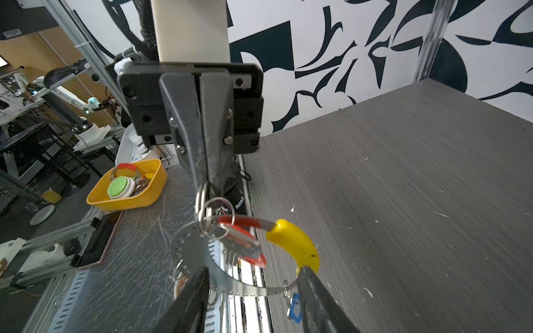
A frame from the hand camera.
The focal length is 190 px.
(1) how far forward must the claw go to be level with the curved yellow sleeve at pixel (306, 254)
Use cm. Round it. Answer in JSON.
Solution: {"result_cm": 2}
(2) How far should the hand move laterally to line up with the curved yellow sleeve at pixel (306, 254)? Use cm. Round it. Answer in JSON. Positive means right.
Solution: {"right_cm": 3}
